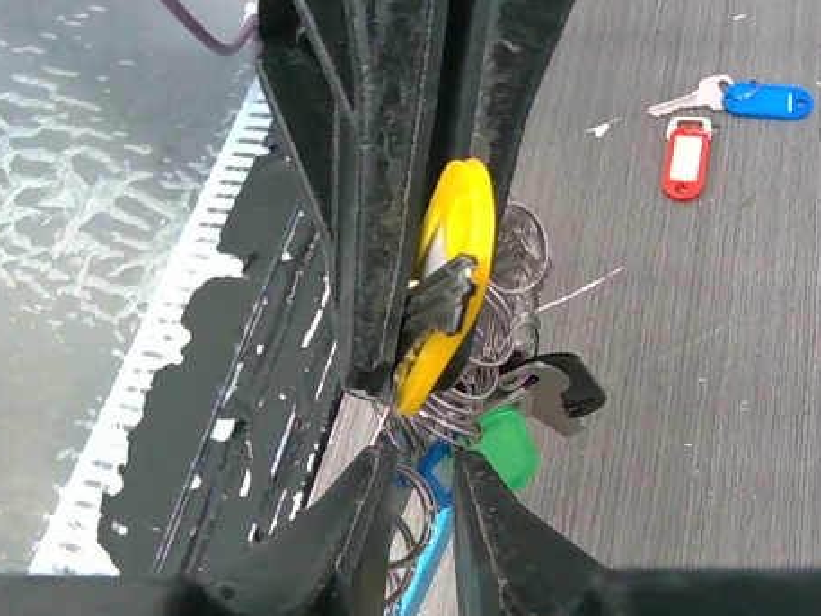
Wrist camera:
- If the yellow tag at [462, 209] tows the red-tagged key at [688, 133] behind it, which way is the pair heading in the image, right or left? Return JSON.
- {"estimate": "left"}
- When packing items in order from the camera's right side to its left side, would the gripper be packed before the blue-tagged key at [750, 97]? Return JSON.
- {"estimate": "no"}
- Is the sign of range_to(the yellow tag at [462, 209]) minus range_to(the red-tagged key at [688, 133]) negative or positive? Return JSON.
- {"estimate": "negative"}
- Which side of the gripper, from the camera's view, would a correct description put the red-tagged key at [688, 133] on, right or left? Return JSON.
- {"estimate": "right"}
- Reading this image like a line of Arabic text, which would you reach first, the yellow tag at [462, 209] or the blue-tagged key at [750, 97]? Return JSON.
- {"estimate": "the blue-tagged key"}
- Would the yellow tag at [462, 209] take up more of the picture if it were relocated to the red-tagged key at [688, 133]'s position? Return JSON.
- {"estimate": "no"}
